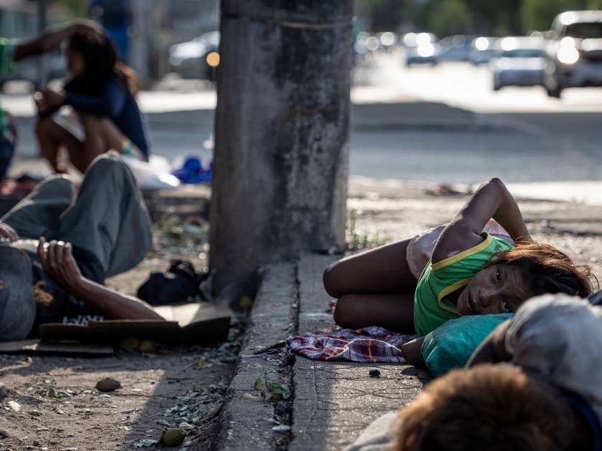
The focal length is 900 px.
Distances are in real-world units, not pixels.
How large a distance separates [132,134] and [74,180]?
2.03 feet

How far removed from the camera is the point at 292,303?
3798 mm

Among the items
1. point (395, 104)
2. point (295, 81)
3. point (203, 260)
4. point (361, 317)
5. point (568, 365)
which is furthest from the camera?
point (395, 104)

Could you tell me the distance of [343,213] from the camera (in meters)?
4.66

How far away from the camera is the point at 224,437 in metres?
2.33

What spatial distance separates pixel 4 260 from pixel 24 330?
320 mm

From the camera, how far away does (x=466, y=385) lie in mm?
1718

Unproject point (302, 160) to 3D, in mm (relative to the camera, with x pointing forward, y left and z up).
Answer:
(4436, -8, 319)

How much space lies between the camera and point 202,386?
3.32 m

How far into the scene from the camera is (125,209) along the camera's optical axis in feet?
14.6

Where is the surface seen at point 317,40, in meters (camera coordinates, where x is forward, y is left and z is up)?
(4.35, -0.08, 0.89)

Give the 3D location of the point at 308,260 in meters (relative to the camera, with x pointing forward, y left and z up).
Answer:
(4.46, -0.04, -0.18)

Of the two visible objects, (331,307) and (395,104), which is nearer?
(331,307)

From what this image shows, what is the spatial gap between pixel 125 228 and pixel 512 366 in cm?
288

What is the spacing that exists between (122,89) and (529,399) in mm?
5564

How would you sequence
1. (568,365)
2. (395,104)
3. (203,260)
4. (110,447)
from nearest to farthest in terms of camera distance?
(568,365), (110,447), (203,260), (395,104)

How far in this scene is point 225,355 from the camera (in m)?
3.76

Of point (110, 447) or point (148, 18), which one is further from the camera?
point (148, 18)

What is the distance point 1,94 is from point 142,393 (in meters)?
21.3

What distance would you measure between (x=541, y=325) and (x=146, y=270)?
3.81 m

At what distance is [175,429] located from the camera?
271 centimetres

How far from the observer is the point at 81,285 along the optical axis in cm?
382

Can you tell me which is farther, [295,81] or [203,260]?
[203,260]
